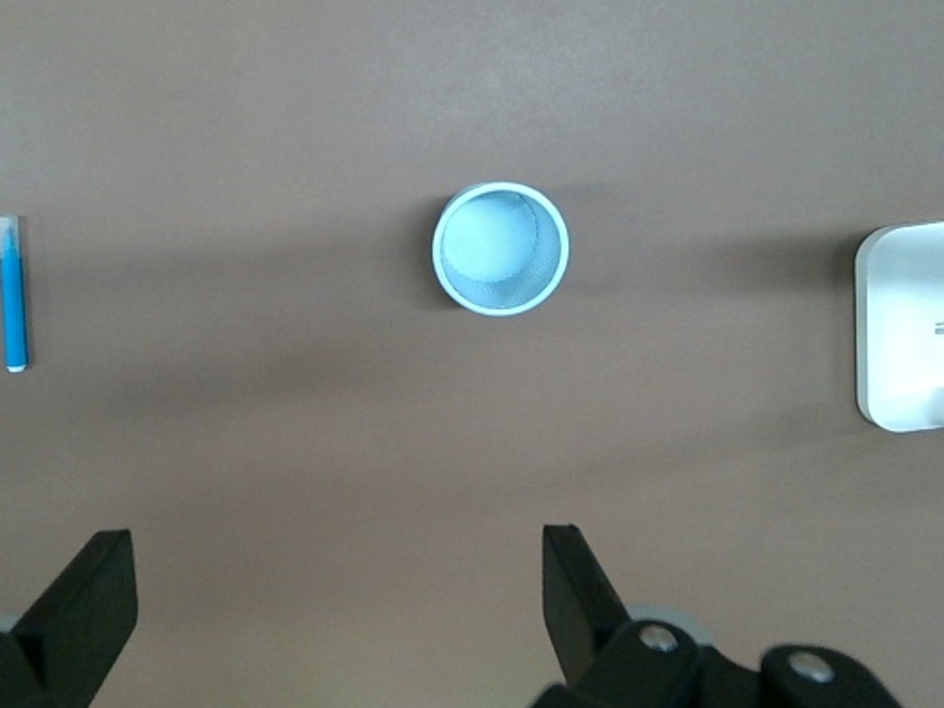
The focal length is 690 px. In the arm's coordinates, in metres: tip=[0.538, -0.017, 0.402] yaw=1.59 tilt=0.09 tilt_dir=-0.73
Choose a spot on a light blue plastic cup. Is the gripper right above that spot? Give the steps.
Light blue plastic cup: pixel (501, 244)
Spot straight below the gripper: (397, 269)
Gap right in the picture ~ 0.083 m
Gap up in the picture ~ 0.021 m
Picture right, in the arm's axes = (cos(yaw), sin(yaw)) = (cos(1.59), sin(1.59)) = (-0.019, 1.000)
Picture up, in the arm's axes = (-sin(yaw), cos(yaw)) = (-1.000, -0.019)
Move = gap right * picture right + gap up * picture up = 0.083 * (-0.019, 1.000) + 0.021 * (-1.000, -0.019) = (-0.023, 0.083) m
New position = tip + move = (0.538, -0.017) + (-0.023, 0.083) = (0.515, 0.066) m
Distance to move = sqrt((-0.023)**2 + 0.083**2) = 0.086 m
Lined up (within 0.02 m)? 0.086 >= 0.02, so no
